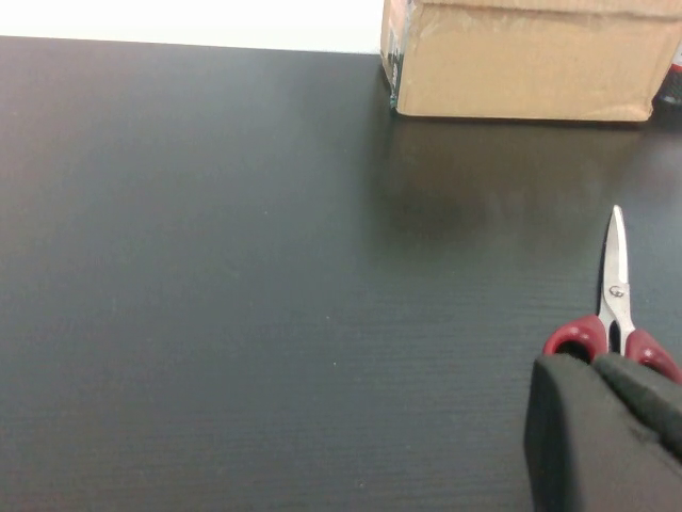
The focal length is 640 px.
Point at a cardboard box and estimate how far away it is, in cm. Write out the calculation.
Location: (522, 59)
Edge pixels: (383, 60), (670, 60)
Size in the image = 670 − 383 = 287 px
Actual size ≈ 21.1 cm
Depth = focal length × actual size ÷ size in the image = 640 × 21.1 ÷ 287 = 47.1 cm
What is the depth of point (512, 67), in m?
0.47
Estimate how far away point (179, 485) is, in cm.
25.3
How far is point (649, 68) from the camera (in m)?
0.47
